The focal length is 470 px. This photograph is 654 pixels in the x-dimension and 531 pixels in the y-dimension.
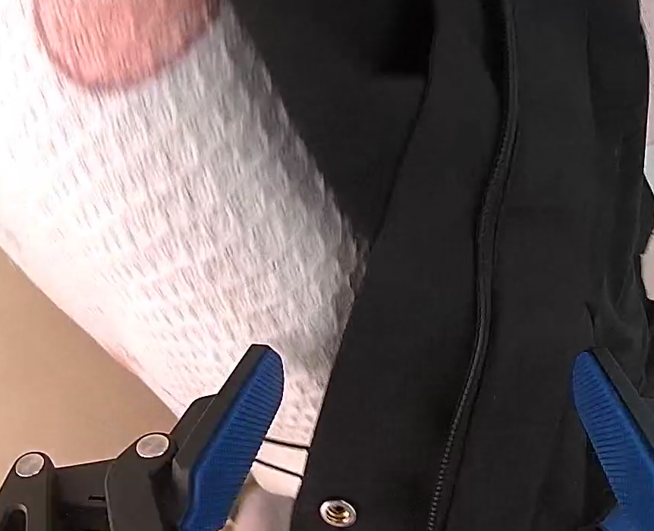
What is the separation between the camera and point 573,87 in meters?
0.117

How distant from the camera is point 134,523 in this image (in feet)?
0.203

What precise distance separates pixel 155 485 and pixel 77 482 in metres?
0.018

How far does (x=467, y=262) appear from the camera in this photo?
0.121m

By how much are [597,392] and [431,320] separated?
50mm

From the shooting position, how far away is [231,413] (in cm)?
9.3

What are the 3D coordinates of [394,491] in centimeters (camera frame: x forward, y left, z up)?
(12.6, -1.7, -6.7)

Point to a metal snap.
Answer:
(336, 513)

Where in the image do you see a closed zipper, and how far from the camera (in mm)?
[494, 193], 115 mm

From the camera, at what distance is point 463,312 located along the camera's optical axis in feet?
0.403

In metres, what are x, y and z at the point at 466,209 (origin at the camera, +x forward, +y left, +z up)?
(0.119, -0.037, 0.015)

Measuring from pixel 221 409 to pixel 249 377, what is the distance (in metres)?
0.013

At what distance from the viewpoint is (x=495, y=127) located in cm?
11.5

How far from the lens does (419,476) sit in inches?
4.92

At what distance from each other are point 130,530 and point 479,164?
11.4 centimetres

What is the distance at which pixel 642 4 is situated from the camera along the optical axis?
1.380 feet
